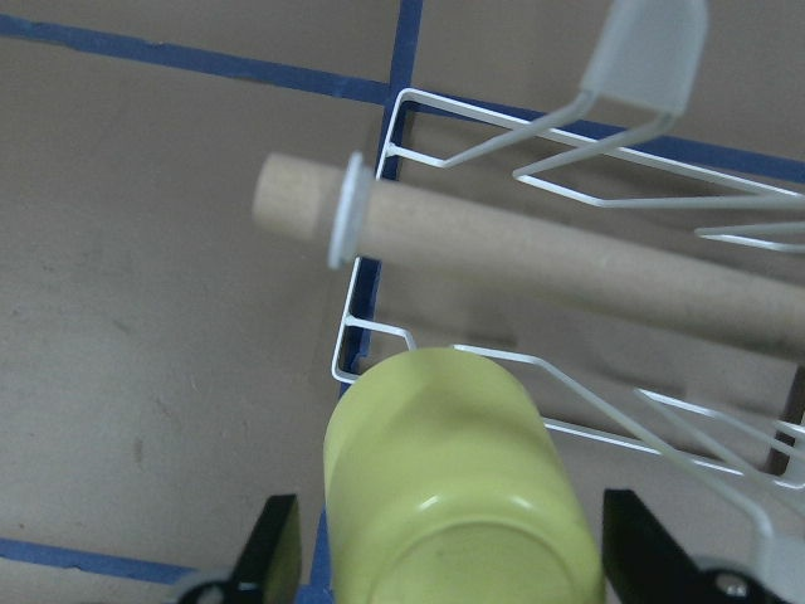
Input: Suppose the picture is shown in a mirror. Does the wooden dowel then appear on the right?
(A) no
(B) yes
Output: A
Input: To drag the wooden dowel toward the middle of the image, which side of it do you hold, right or left?
(A) right
(B) left
Output: B
Input: Reading the image line by line, starting at the top like a page of text, which of the cup or the wooden dowel comes earlier?
(A) the wooden dowel
(B) the cup
Output: A
